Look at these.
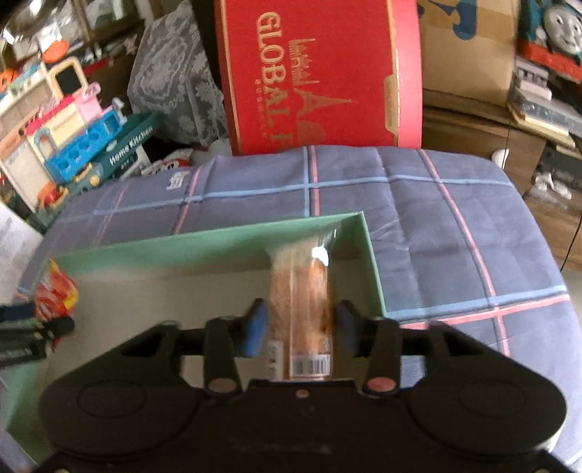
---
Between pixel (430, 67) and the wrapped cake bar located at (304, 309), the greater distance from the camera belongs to pixel (430, 67).
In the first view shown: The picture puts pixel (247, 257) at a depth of 22.5 cm.
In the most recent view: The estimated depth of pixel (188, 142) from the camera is 89.0 cm.
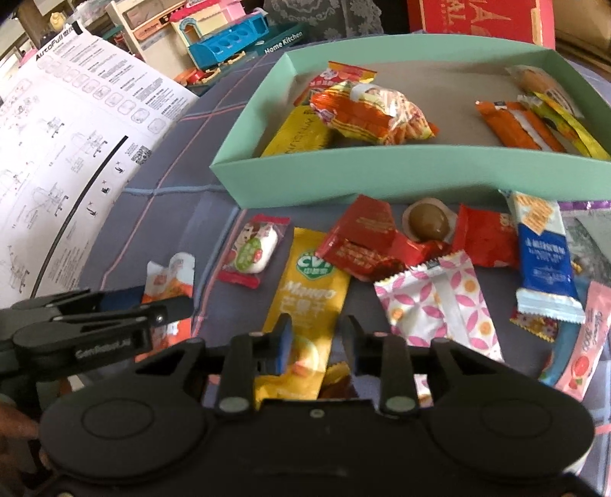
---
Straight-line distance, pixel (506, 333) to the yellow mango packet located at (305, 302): 13.2 cm.
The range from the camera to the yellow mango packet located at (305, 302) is 18.0 cm.
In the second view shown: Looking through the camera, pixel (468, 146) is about 15.0 cm away.
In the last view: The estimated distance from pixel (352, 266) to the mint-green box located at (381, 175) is 6.8 cm.
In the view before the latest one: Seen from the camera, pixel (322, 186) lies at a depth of 30.5 cm.
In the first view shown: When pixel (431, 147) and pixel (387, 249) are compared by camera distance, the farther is pixel (431, 147).
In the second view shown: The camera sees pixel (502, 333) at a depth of 14.3 cm.
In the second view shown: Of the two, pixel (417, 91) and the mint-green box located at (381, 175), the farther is pixel (417, 91).
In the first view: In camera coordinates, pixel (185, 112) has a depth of 77.4 cm.
